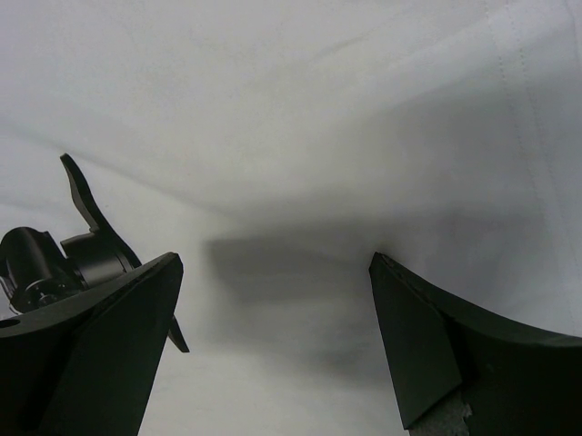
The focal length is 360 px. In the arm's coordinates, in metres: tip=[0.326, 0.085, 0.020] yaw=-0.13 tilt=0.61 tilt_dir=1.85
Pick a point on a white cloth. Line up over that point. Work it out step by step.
White cloth: at (275, 141)
Where the gripper would land: (282, 253)
Gap right in the image ≈ -0.003 m
Gap up in the image ≈ 0.049 m
Image right, in the arm's axes = (cos(yaw), sin(yaw)) = (cos(-0.13), sin(-0.13)) = (0.992, -0.130)
Image up, in the arm's axes = (-sin(yaw), cos(yaw)) = (0.130, 0.992)
Move = gap right · image right + gap up · image up = -0.003 · (0.992, -0.130) + 0.049 · (0.130, 0.992) = (0.003, 0.049) m
New position = tip + move = (0.326, 0.085) + (0.003, 0.049) = (0.329, 0.134) m
Length of the move = √(0.003² + 0.049²) = 0.049 m
Already lined up (within 0.02 m)? 0.049 ≥ 0.02, so no
